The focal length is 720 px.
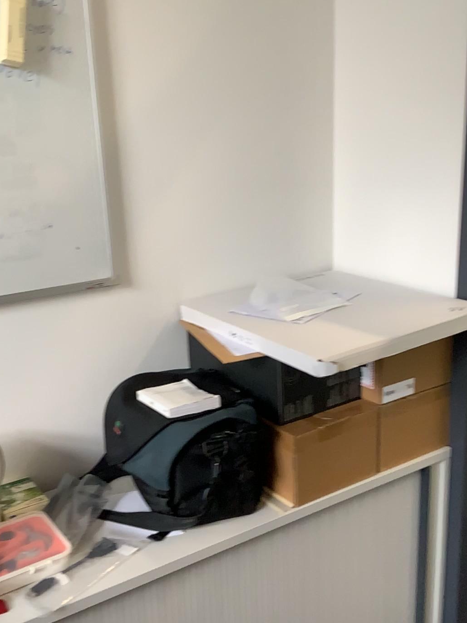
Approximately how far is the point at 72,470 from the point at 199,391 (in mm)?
410

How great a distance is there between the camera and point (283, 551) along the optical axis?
1.60 meters

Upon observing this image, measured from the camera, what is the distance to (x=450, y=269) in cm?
173

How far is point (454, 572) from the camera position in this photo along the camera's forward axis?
1.91 m

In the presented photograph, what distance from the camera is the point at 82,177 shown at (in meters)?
1.60

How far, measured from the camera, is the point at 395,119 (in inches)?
70.9

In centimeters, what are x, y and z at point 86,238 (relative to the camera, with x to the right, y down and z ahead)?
(-33, -16, 163)

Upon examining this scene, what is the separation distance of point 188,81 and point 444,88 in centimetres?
59

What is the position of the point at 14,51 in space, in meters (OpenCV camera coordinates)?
(-0.44, -0.52, 1.46)

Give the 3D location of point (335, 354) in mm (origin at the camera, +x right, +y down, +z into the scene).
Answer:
(201, 85, 1431)

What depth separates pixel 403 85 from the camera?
176cm

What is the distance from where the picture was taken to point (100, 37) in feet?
5.14

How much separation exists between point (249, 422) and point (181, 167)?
653 mm

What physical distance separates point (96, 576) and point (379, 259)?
3.53 ft

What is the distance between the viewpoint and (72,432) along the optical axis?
1726mm

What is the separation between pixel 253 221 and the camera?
191 centimetres

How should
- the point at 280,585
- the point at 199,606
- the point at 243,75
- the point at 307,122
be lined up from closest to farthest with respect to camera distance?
the point at 199,606, the point at 280,585, the point at 243,75, the point at 307,122

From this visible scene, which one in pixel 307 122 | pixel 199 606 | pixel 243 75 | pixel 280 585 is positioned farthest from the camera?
pixel 307 122

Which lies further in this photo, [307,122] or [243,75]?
[307,122]

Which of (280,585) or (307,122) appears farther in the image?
(307,122)

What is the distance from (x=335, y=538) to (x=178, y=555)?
43 cm

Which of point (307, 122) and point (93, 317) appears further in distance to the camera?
point (307, 122)

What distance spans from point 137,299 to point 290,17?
0.81m
